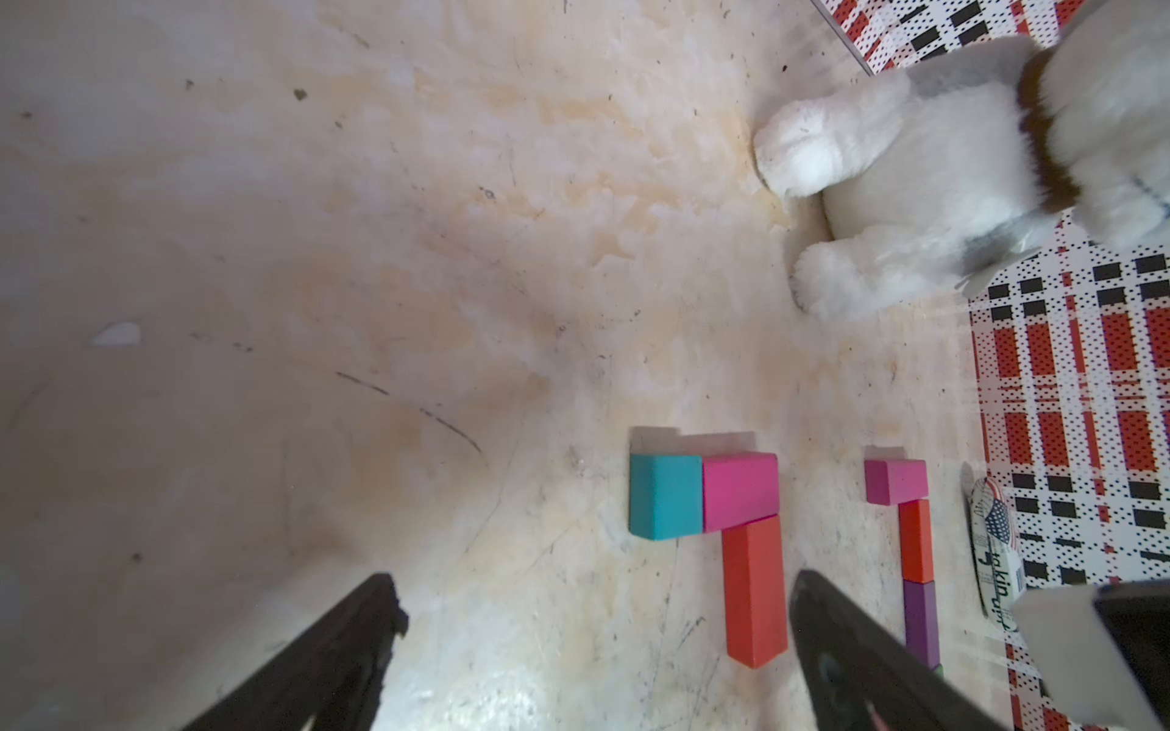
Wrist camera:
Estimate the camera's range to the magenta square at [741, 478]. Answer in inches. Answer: It's about 7.5 in away.
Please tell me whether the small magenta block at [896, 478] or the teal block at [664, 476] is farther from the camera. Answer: The small magenta block lies farther out.
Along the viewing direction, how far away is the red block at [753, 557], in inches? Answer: Looks like 7.6 in.
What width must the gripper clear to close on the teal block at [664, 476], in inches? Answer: 1.2 in, roughly.
